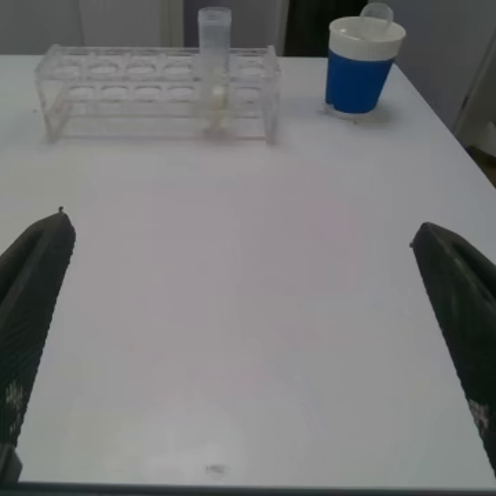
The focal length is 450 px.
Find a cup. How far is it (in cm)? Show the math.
Location: (367, 36)
Edge pixels: (329, 47), (388, 71)
Span in pixels = √((388 - 329)² + (71 - 47)²) = 64 px
True span ≈ 6.8 cm
Distance = focal length × true span / span in pixels = 450 × 6.8 / 64 = 47.8 cm
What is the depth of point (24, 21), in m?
1.277
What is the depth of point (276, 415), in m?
0.256
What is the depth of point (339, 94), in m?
0.496
